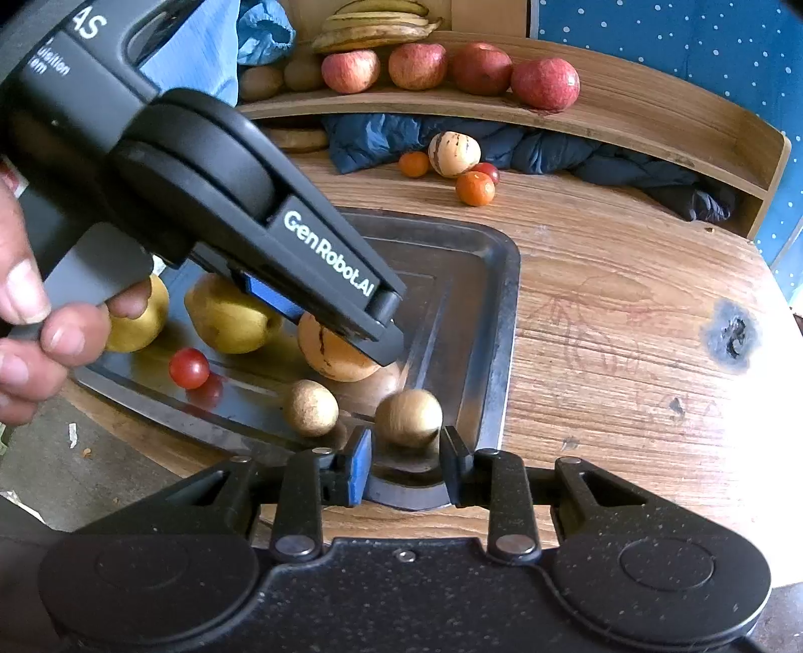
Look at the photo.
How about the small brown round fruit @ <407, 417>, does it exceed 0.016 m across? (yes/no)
yes

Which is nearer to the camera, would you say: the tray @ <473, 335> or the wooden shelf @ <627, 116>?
It looks like the tray is nearer.

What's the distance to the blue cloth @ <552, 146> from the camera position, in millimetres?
Somewhere near 314 mm.

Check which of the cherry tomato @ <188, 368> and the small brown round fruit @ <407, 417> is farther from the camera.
The farther one is the cherry tomato.

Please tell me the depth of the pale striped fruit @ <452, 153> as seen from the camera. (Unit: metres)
The depth is 0.299 m.

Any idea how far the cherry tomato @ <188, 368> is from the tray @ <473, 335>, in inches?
My estimate is 6.5 in.

